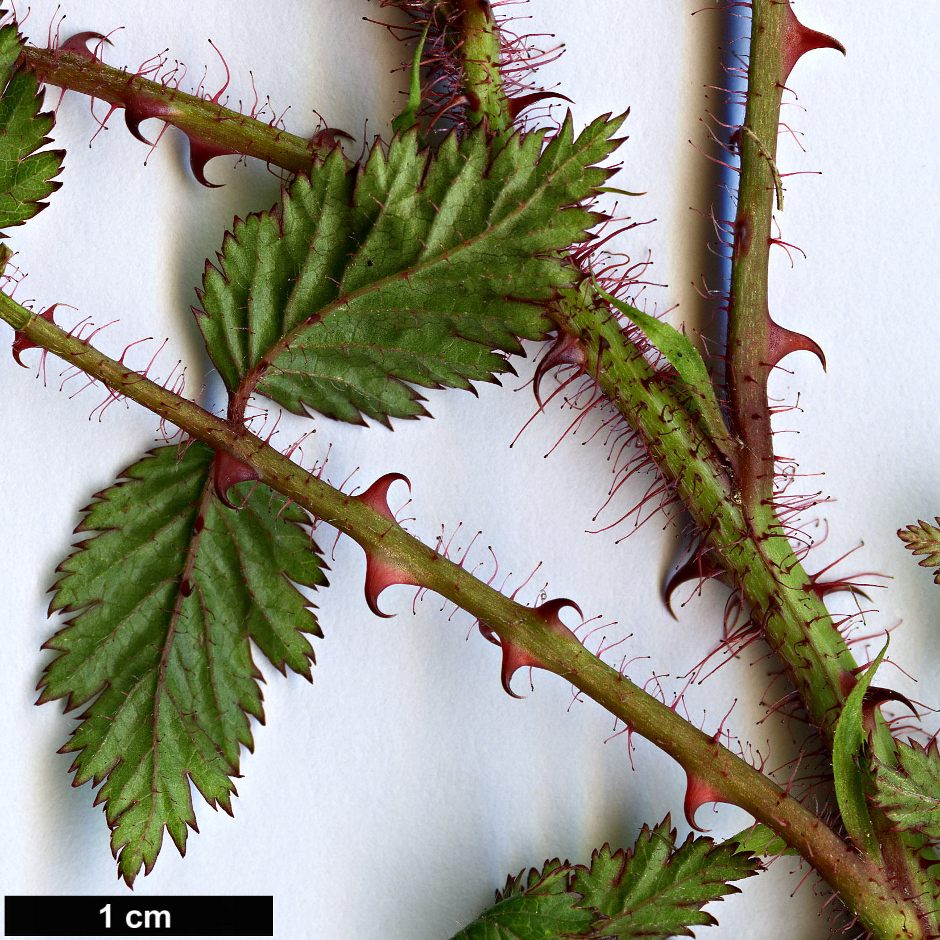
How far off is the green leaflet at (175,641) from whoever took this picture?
51 mm.

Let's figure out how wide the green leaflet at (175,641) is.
10 mm.

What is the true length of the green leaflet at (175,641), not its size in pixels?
16 mm.

